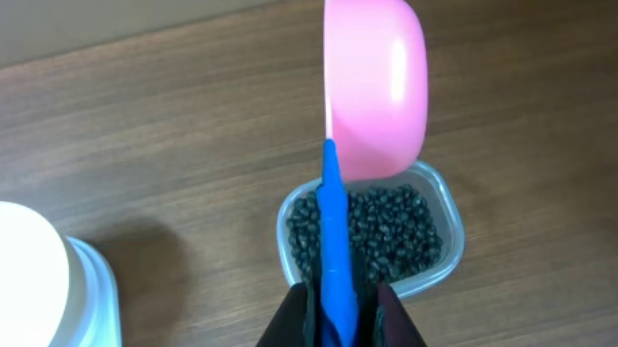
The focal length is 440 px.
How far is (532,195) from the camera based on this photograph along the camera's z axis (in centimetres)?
45.8

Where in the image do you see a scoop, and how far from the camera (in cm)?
[376, 78], 13.1 cm

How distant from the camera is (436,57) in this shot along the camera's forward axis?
533 millimetres

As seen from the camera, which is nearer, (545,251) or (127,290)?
(545,251)

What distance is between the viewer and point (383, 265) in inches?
15.90

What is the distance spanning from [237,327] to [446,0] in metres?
0.476

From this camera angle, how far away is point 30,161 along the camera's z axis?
20.92 inches

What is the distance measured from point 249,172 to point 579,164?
37.0cm

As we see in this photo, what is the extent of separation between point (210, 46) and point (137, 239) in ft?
0.837

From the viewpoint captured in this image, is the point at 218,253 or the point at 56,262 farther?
the point at 218,253

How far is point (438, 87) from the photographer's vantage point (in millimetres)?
517

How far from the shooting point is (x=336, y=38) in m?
0.135

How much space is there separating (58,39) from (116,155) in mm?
183

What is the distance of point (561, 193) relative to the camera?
0.456 meters

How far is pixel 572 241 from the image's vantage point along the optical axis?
437 millimetres

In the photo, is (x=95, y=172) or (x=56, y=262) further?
(x=95, y=172)

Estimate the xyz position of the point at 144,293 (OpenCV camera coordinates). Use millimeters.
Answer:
(-164, 120, 462)

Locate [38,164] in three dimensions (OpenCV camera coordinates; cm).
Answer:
(-31.0, -1.2, 52.9)
